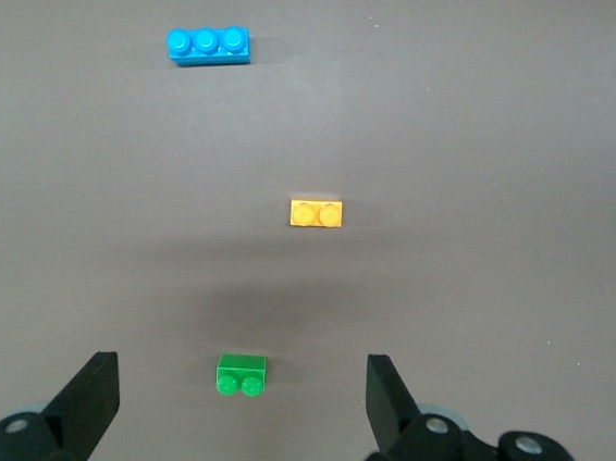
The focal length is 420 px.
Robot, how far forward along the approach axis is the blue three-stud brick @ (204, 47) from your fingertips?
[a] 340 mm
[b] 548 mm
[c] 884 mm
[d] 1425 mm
a
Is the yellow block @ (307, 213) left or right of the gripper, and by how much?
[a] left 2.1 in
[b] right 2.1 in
b
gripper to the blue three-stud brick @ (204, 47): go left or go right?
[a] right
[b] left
b
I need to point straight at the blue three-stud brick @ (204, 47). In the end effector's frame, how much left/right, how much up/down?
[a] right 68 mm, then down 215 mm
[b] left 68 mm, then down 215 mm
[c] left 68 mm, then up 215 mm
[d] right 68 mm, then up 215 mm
c
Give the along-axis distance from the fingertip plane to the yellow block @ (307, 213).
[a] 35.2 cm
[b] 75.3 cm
a
